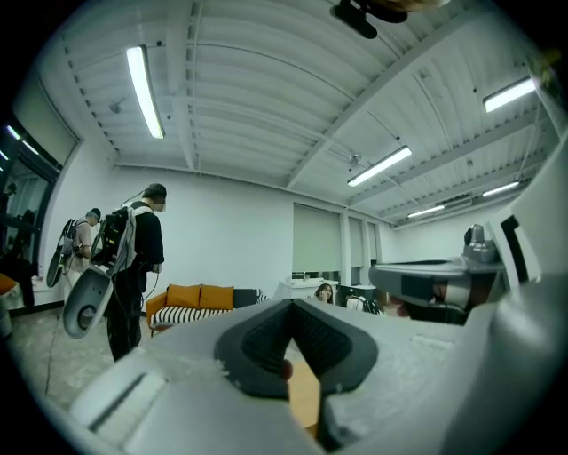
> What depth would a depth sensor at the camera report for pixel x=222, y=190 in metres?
2.3 meters
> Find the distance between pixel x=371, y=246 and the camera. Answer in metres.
3.8 meters
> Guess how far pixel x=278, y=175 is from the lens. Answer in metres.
2.5 meters
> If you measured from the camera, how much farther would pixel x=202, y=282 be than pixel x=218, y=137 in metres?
0.3 meters
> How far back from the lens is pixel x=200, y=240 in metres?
2.0 meters
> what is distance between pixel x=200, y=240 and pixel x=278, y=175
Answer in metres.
1.9 meters
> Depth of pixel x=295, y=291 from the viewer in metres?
2.0 meters
